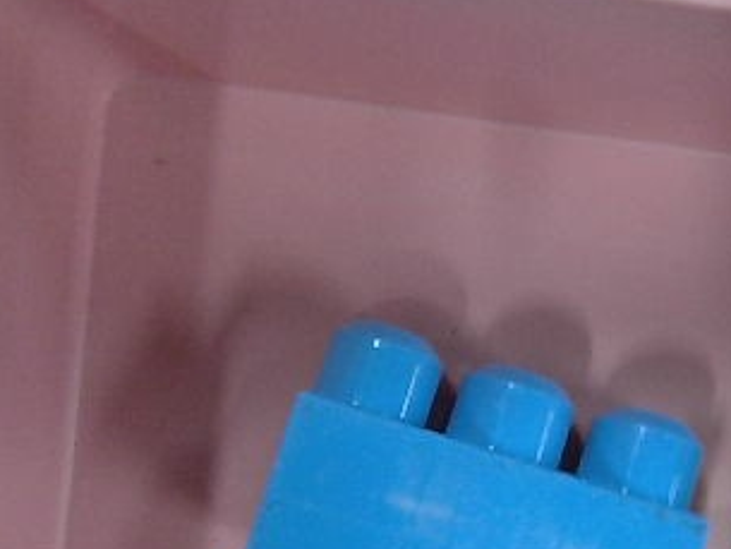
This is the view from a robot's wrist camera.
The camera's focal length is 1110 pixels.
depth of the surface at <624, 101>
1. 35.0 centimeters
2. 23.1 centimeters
2.
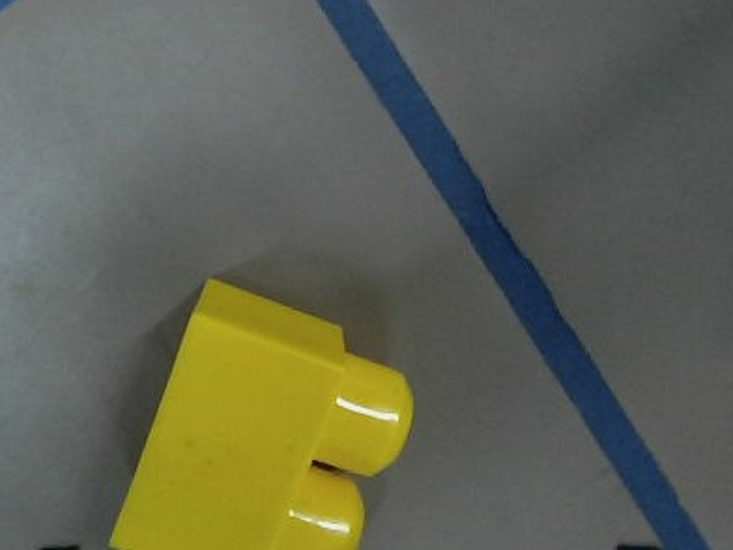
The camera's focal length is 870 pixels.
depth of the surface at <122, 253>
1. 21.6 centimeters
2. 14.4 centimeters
1.
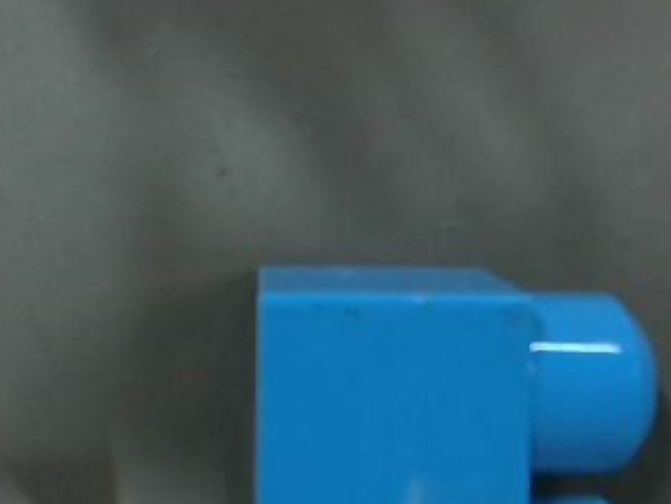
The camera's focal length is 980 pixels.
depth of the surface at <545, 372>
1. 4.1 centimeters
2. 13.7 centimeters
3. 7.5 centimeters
2.
